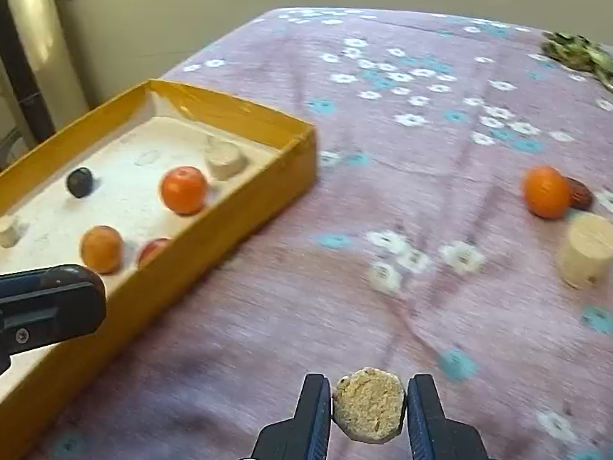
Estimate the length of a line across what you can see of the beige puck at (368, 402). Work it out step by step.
Physical size ~ 2.1 cm
Edge pixels: (368, 368), (368, 442)
Size in pixels = 442 - 368 = 74 px
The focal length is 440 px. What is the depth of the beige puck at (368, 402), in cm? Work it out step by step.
Depth = focal length * physical size / size in pixels = 440 * 2.1 / 74 = 12.5 cm
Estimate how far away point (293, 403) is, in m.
0.20
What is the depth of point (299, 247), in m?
0.27
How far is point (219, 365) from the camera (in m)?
0.22
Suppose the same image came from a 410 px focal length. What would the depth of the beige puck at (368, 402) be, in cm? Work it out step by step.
Depth = focal length * physical size / size in pixels = 410 * 2.1 / 74 = 11.6 cm
